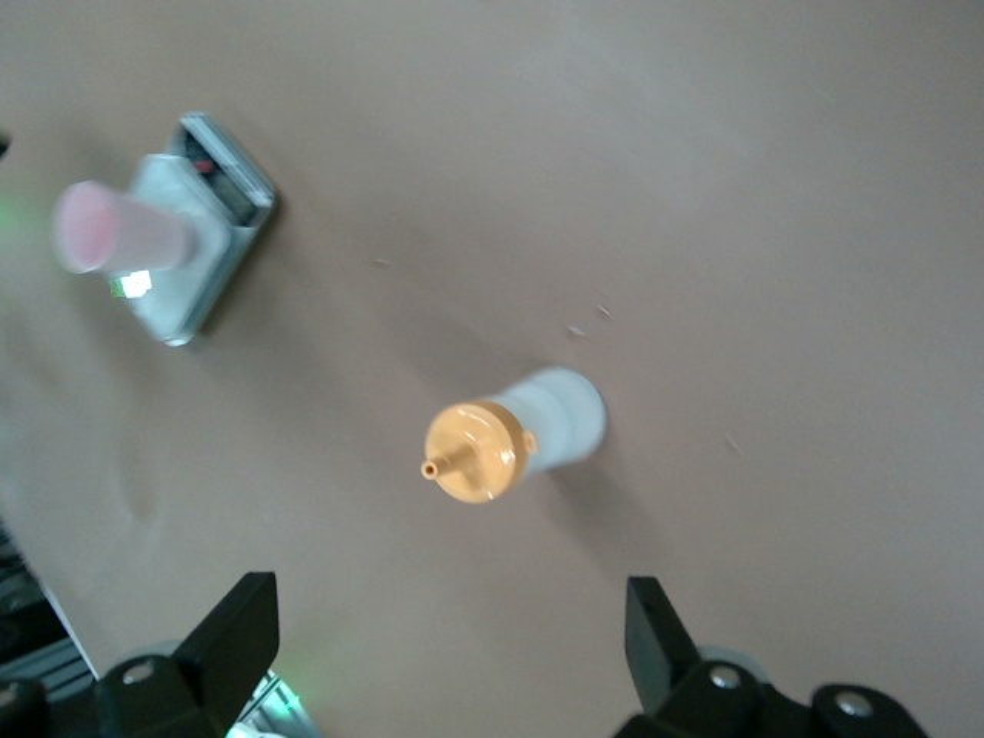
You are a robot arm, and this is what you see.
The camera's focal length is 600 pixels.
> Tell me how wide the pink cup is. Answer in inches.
2.6 inches.
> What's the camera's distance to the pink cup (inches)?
19.8 inches.
